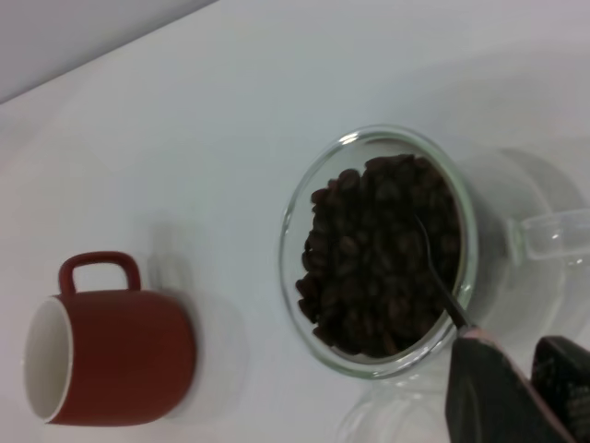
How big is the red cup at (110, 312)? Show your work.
Physical span ~ 12.6 cm
Edge pixels: (110, 252), (110, 425)
Apparent span = 425 - 252 = 173 px
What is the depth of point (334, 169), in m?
0.23
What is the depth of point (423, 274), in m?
0.19
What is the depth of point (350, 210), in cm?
21.9
